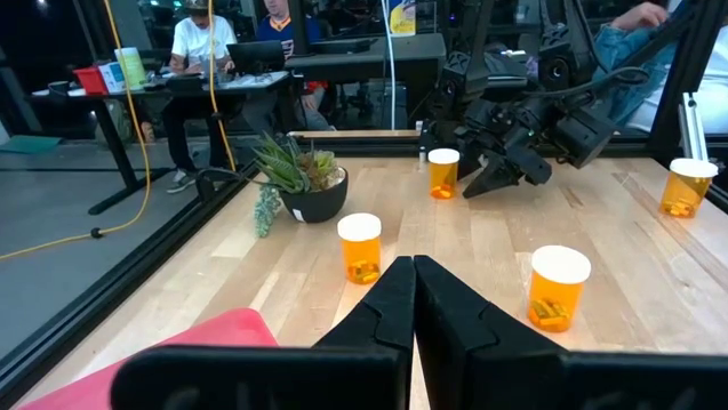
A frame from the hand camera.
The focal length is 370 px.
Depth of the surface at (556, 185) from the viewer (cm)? Approximately 57.4 cm
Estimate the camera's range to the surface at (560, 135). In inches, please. Approximately 20.9 in
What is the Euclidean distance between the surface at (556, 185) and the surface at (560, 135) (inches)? Approximately 3.3 in
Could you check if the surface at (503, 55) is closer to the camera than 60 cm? No
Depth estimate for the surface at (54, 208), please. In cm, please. Approximately 250.0 cm
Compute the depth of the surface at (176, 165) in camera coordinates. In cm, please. Approximately 268.1 cm
